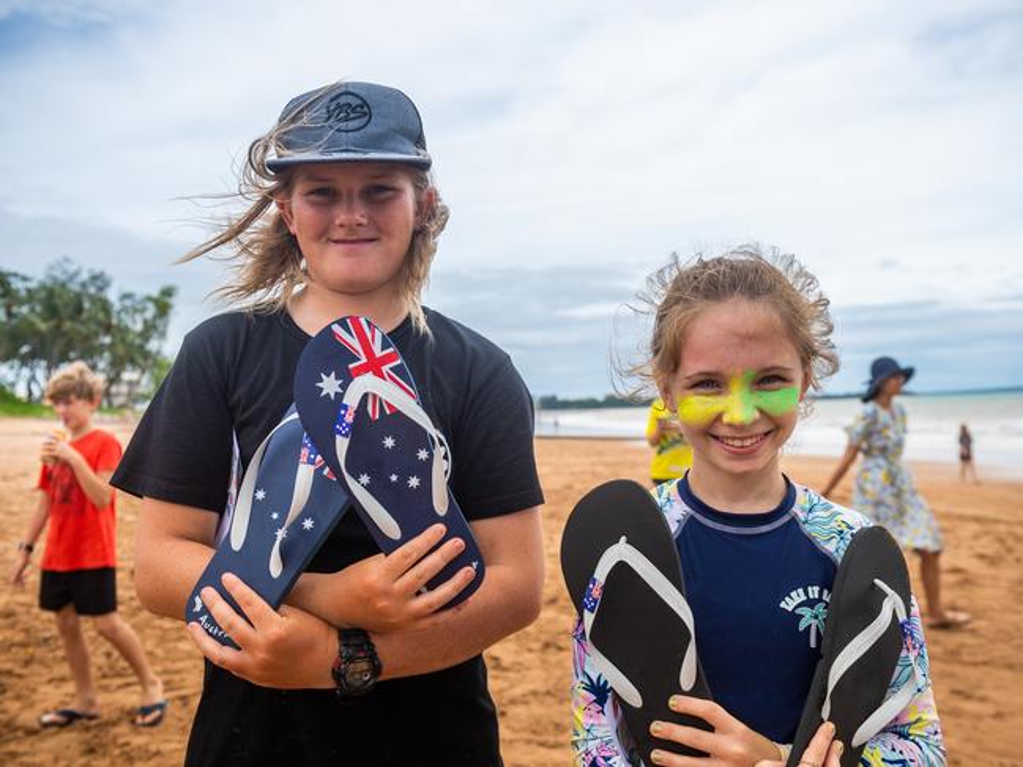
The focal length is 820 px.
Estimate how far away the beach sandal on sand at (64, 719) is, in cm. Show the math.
Edges: (38, 724), (97, 713)
True size ≈ 29.7 cm
Apparent size = sqrt((97 - 38)^2 + (724 - 713)^2) = 60 px
Depth = focal length * true size / apparent size = 820 * 29.7 / 60 = 405.9 cm
